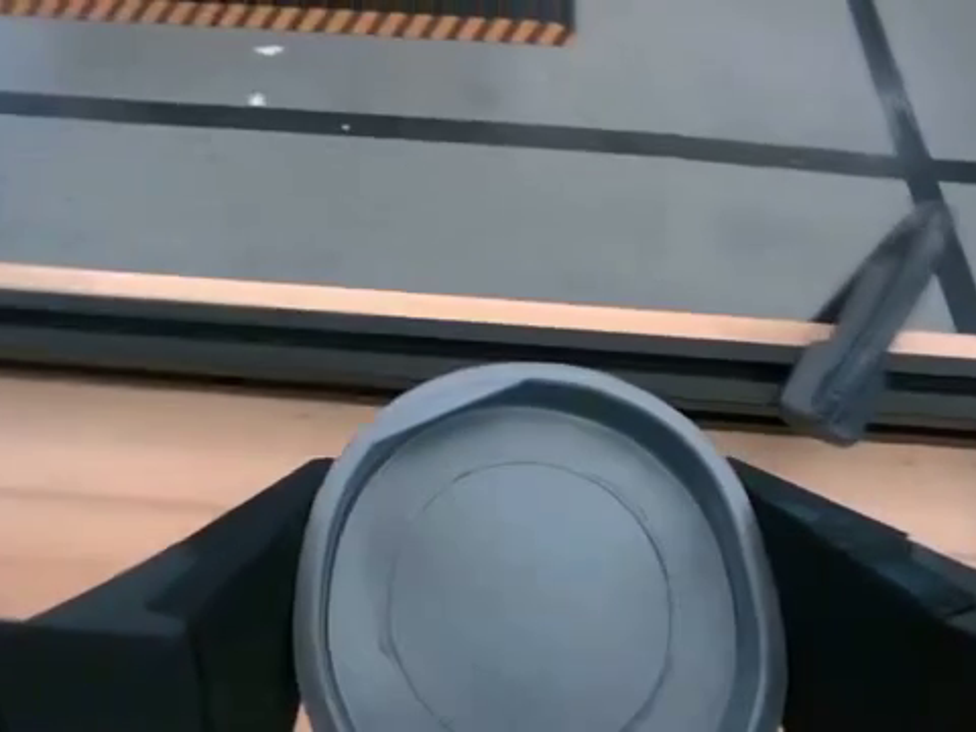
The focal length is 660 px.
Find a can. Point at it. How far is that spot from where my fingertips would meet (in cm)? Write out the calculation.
Where the fingertips would meet: at (532, 482), depth ≈ 10.9 cm
Can: at (533, 560), depth ≈ 8.7 cm
Forward = object depth - fingertip depth = 8.7 - 10.9 = -2.2 cm
Right of the fingertips ≈ -0.2 cm
Down from the fingertips ≈ 0.7 cm
Distance = √(forward² + right² + down²) = √((-2.2)² + (-0.2)² + 0.7²) = 2.3 cm
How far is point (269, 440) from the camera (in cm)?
19.8
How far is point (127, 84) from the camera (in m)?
1.492
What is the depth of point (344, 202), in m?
1.353
